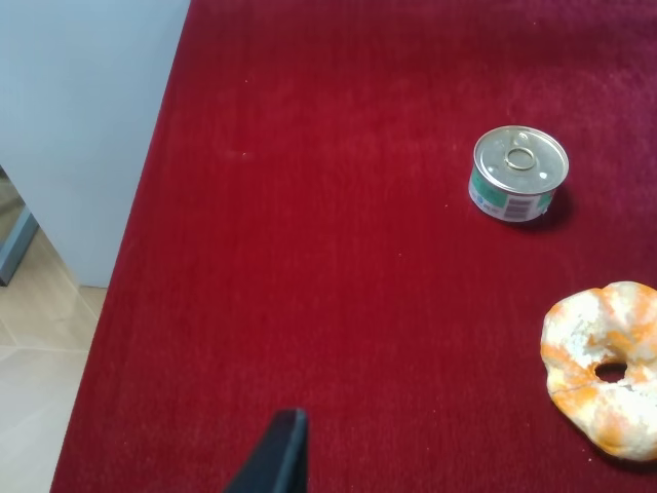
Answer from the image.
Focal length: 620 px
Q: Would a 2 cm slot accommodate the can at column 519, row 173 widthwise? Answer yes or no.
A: No.
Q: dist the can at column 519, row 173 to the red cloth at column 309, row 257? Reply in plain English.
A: I'd say 15.7 cm.
